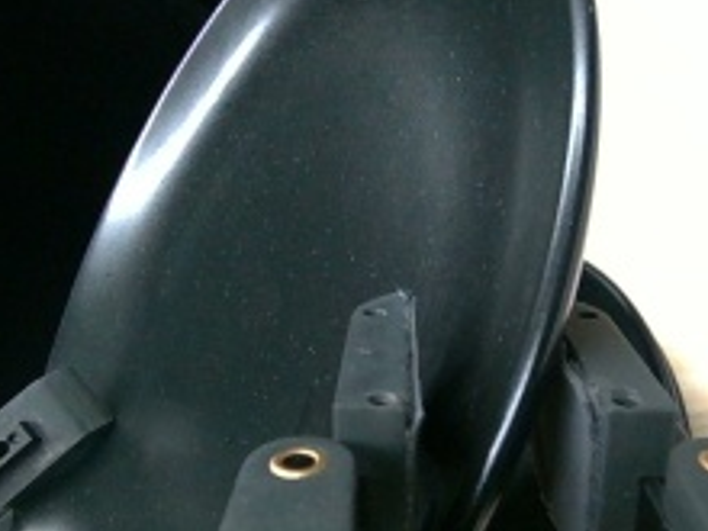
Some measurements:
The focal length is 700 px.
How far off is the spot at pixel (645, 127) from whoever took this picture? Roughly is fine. About 294 mm.
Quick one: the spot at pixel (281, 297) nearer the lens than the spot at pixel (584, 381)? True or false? False.
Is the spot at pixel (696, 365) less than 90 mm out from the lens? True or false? False.
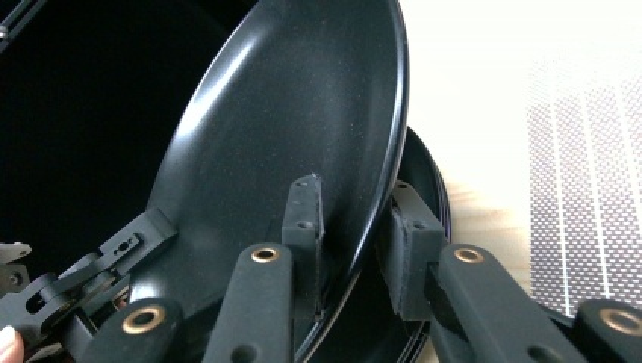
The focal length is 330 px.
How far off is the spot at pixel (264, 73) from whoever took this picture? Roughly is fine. About 214 mm.
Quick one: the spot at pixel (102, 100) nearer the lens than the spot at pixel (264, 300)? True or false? False.
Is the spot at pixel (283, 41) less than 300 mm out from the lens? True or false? True.
